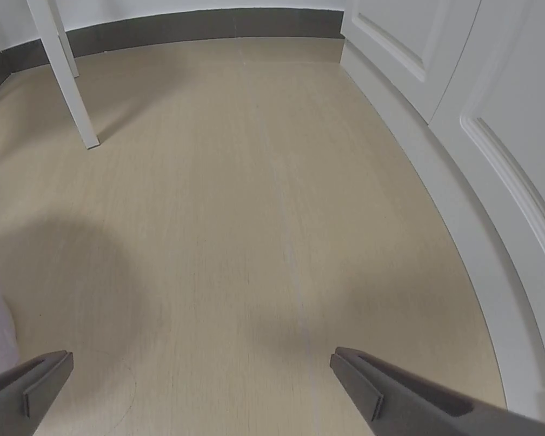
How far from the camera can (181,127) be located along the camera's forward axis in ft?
1.611

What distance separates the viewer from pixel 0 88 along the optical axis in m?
0.561

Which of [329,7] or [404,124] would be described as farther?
[329,7]

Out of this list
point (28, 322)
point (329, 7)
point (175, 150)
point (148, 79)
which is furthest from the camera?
point (329, 7)

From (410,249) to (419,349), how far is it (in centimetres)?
13.7

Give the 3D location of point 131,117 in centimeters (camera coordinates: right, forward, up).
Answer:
(-28.0, 49.9, 20.9)

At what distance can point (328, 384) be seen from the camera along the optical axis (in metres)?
0.280

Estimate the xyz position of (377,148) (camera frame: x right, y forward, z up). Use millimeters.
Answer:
(200, 520, 127)

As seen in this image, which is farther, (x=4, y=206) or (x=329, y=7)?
(x=329, y=7)

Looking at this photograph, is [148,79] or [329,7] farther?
[329,7]

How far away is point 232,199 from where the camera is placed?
405mm

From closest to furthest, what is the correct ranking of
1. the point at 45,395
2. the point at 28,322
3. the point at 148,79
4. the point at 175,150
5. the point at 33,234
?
1. the point at 45,395
2. the point at 28,322
3. the point at 33,234
4. the point at 175,150
5. the point at 148,79

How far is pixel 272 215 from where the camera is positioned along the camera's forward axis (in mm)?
398

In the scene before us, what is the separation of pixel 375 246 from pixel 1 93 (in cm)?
104.2

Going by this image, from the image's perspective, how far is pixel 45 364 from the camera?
60mm

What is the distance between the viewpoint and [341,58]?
27.68 inches

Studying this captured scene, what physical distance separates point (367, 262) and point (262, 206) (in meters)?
0.163

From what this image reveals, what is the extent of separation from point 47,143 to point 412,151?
27.76 inches

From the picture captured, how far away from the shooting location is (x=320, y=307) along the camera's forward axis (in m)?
0.330

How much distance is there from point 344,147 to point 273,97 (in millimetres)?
195

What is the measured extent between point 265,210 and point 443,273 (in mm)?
271

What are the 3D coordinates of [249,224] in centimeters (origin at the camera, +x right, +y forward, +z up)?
(-3.1, 38.3, -0.8)

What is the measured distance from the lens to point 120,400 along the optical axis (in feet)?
0.756
